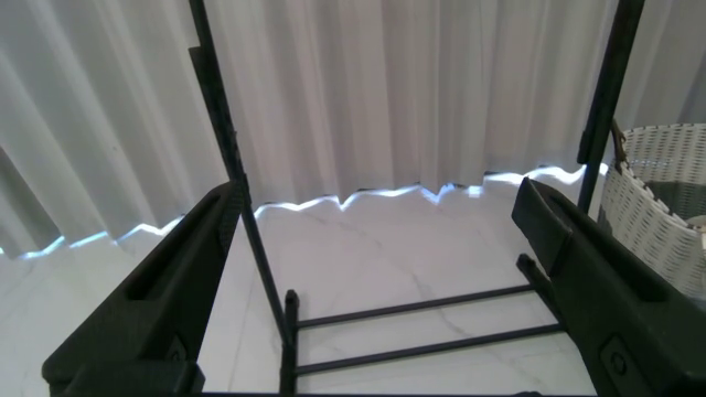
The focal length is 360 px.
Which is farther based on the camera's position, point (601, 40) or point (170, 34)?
point (601, 40)

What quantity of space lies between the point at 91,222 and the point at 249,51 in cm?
90.8

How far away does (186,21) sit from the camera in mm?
1014

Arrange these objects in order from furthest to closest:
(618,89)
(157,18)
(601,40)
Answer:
1. (601,40)
2. (157,18)
3. (618,89)

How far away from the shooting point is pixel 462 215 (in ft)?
4.512

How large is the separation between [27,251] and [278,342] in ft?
3.718

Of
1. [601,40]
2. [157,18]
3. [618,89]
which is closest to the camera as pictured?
[618,89]

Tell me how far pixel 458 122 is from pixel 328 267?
693 millimetres

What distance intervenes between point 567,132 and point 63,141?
70.89 inches

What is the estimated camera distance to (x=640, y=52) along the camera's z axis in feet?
4.029

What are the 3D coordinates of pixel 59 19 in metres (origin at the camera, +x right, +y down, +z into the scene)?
(-0.816, -0.500, 0.988)

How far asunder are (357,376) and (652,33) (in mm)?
1429

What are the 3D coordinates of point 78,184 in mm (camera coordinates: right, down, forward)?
(-952, -51, 1237)

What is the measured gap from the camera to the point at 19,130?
1.141 meters

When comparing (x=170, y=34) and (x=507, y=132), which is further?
(x=507, y=132)

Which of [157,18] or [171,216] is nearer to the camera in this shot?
[157,18]

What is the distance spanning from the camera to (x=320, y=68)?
44.30 inches

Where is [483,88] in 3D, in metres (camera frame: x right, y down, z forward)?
(0.449, -0.380, 1.232)

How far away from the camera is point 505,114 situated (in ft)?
4.316

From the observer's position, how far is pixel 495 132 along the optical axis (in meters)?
1.356

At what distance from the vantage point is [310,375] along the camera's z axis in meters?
0.857

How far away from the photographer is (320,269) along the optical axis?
1182 millimetres

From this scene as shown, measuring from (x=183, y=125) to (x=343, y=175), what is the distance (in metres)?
0.572
